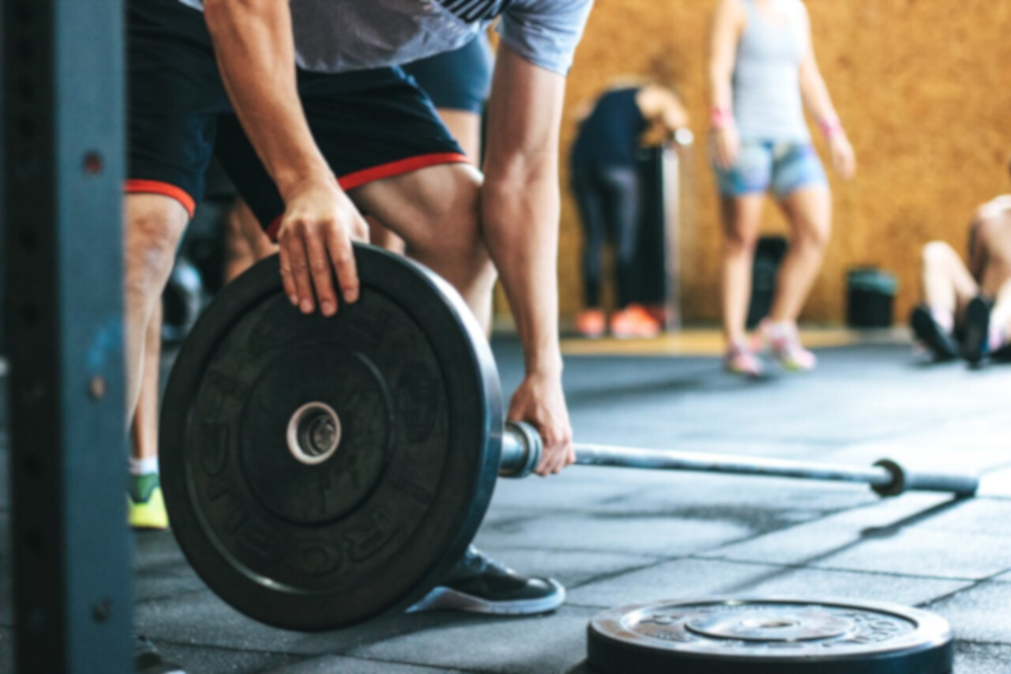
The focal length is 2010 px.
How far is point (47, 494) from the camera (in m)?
2.095
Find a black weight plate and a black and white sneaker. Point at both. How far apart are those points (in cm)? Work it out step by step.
Black weight plate: pixel (373, 468), depth: about 262.8 cm
Black and white sneaker: pixel (493, 590), depth: about 318.2 cm
Offset across the image: about 27.5 cm
Depth offset = 318.2 - 262.8 = 55.4 cm
Distance = sqrt(offset across the image^2 + depth offset^2) = sqrt(27.5^2 + 55.4^2) = 61.8 cm
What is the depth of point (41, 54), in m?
2.095
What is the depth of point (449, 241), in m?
3.230
